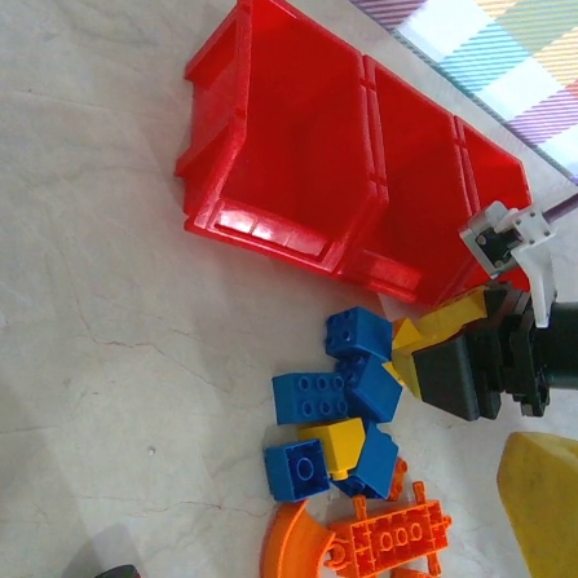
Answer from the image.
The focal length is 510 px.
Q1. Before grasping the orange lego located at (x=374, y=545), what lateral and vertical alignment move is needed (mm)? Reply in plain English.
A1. Adjust 87 mm to the right and 232 mm down.

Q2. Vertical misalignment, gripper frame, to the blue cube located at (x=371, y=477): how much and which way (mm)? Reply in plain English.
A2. I'd say 196 mm down.

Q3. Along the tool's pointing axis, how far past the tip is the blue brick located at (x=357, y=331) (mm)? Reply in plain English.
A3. 242 mm.

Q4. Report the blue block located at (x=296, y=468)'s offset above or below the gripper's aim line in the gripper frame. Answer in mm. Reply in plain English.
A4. The blue block located at (x=296, y=468) is 173 mm down.

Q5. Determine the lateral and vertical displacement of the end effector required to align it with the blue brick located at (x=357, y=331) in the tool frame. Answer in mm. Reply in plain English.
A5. In gripper coordinates, pointing the fingers straight at the blue brick located at (x=357, y=331) calls for a shift of 85 mm to the right and 129 mm down.

